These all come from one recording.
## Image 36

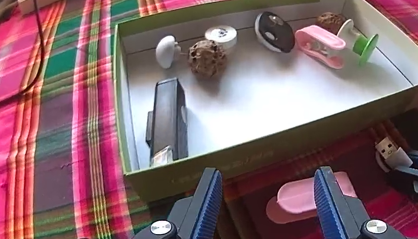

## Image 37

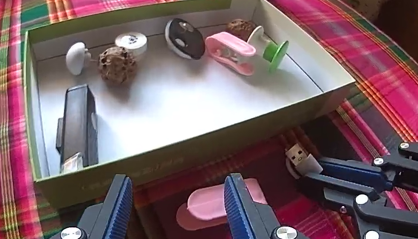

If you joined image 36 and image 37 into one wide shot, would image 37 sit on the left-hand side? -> no
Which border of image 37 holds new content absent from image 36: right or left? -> right
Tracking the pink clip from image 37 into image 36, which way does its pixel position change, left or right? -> right
